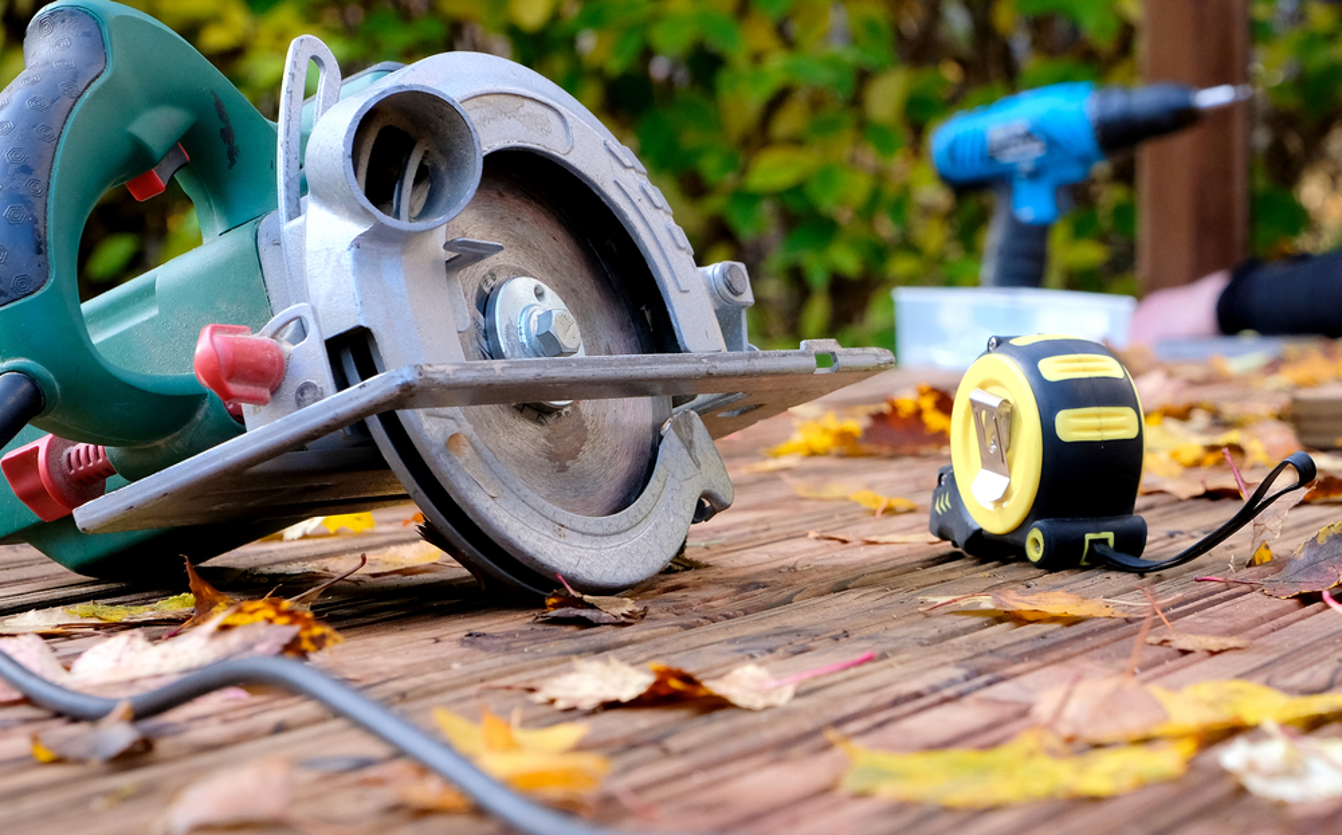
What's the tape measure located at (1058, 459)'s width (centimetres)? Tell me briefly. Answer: The real-world width of the tape measure located at (1058, 459) is close to 9 centimetres.
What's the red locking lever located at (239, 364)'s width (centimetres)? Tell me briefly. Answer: The real-world width of the red locking lever located at (239, 364) is close to 3 centimetres.
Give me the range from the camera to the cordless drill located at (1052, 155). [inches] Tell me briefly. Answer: From the lens, the cordless drill located at (1052, 155) is about 55 inches away.
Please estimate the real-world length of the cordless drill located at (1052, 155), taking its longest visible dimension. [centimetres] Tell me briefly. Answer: Measured end to end, the cordless drill located at (1052, 155) is approximately 23 centimetres.
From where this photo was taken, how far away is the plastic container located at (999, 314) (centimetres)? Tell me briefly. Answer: Measured from the camera, the plastic container located at (999, 314) is 137 centimetres away.
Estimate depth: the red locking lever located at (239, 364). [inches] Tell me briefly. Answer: The red locking lever located at (239, 364) appears at a camera distance of 26 inches.
